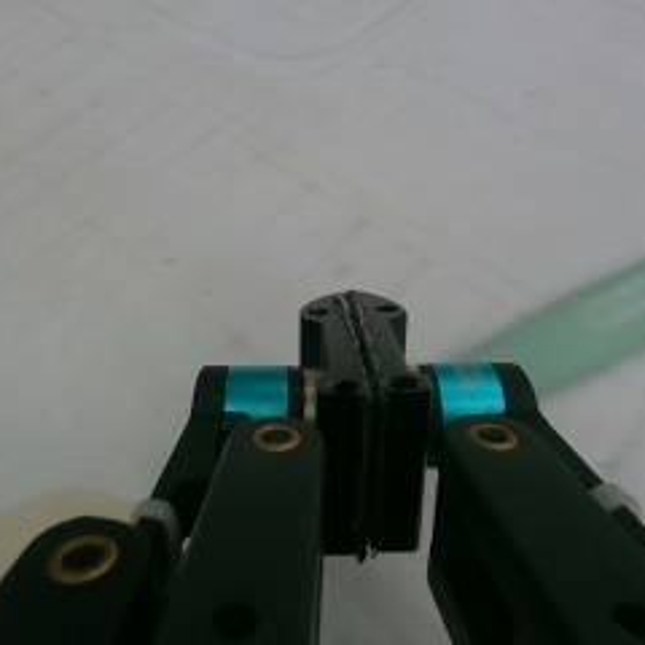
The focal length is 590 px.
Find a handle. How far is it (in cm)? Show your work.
Location: (630, 305)
Endpoints: (594, 284), (630, 356)
Size in pixels = sqrt((630 - 594)^2 + (356 - 284)^2) = 80 px
Real size: about 1.8 cm
Depth = focal length * real size / size in pixels = 590 * 1.8 / 80 = 13.3 cm
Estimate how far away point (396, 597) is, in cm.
10.2
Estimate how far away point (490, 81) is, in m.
0.174
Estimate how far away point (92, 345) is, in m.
0.137
